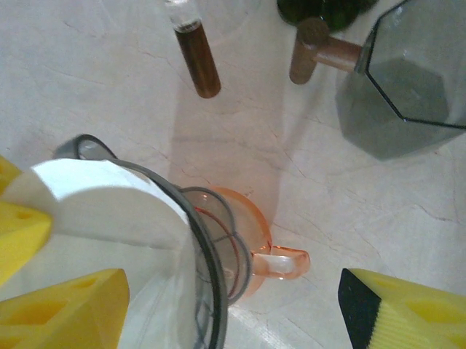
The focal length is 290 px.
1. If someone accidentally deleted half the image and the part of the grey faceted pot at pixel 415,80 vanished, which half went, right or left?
Right
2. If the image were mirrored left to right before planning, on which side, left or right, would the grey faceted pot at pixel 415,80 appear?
Left
